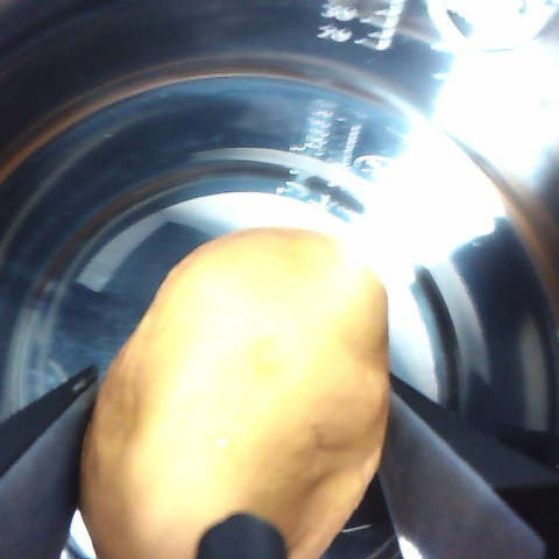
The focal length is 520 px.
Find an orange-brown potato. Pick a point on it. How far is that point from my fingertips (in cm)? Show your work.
Where the fingertips would meet: at (232, 379), depth ≈ 13.4 cm
Orange-brown potato: at (247, 386), depth ≈ 8.6 cm
Forward = object depth - fingertip depth = 8.6 - 13.4 = -4.8 cm
Right of the fingertips ≈ 0.2 cm
Down from the fingertips ≈ -0.8 cm
Straight-line distance = √(forward² + right² + down²) = √((-4.8)² + 0.2² + (-0.8)²) = 4.9 cm
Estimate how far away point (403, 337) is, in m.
0.149
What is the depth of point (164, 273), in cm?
15.9
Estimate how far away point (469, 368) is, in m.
0.138
